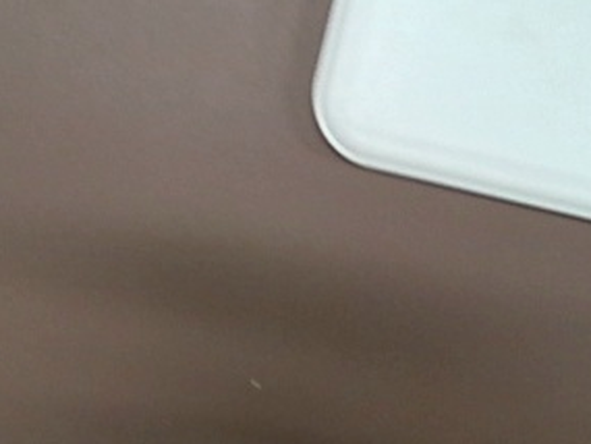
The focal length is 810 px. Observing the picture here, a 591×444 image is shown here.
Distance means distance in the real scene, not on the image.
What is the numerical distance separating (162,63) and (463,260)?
0.185 metres

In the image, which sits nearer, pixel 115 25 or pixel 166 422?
pixel 115 25

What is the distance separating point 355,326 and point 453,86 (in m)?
0.132

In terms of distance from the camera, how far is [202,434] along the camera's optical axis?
43.2cm

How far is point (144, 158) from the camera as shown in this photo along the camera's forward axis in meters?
0.410

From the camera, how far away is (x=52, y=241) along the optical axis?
411mm

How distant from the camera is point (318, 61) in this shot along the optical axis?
41.1cm

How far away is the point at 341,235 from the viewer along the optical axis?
0.424 meters

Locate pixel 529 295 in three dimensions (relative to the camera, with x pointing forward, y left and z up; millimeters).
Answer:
(437, -123, -40)

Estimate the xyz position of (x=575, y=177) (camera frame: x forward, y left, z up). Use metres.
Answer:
(0.427, -0.141, 0.022)

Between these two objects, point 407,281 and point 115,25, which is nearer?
point 115,25

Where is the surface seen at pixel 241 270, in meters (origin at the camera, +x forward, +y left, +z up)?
(0.422, 0.029, -0.026)

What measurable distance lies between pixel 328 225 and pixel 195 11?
0.412ft

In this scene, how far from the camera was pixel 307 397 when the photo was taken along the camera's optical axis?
43.4 centimetres

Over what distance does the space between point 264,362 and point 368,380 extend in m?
0.057

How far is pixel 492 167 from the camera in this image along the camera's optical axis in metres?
0.423

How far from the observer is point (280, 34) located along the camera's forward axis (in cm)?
40.8

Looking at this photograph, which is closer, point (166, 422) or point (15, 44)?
point (15, 44)

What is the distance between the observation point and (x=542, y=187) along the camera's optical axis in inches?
16.77

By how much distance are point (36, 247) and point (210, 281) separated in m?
0.093

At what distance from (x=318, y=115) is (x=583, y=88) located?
0.133m
